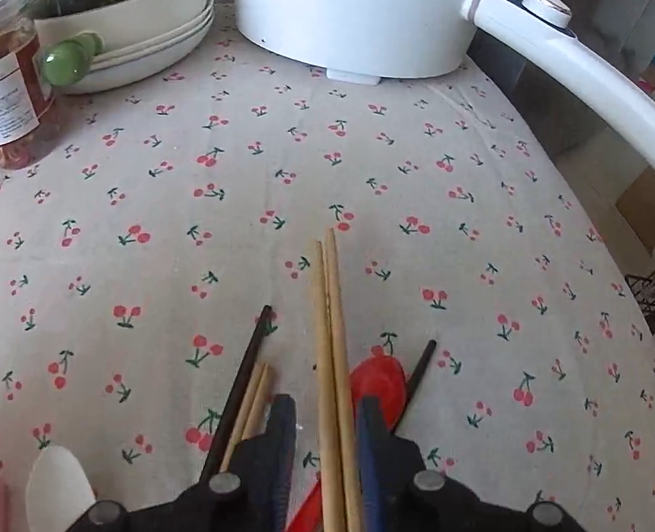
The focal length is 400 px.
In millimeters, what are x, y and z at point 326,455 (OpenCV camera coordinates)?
(0, 68, 131)

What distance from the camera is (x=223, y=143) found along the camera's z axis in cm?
23.1

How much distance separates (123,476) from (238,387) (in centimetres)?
6.3

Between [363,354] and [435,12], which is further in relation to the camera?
[435,12]

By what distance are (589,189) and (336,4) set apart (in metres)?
0.87

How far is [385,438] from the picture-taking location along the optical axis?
3.65 inches

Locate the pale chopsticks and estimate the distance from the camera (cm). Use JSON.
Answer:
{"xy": [329, 419], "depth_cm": 13.8}

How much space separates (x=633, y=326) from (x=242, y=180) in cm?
26.8

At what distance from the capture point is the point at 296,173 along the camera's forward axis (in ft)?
0.74

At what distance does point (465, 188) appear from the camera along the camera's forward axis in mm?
242

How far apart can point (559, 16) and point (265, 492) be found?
0.30 metres

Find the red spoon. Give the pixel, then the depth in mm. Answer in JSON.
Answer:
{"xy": [372, 377], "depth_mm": 161}

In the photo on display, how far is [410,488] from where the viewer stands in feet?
0.23

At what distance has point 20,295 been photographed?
0.16 m

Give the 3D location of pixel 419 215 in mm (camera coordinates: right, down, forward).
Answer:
(53, -30, 222)

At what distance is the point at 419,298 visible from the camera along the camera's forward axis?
0.19m

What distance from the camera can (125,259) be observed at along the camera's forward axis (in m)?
0.18

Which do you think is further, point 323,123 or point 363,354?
point 323,123

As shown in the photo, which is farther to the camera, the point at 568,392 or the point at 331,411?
the point at 568,392
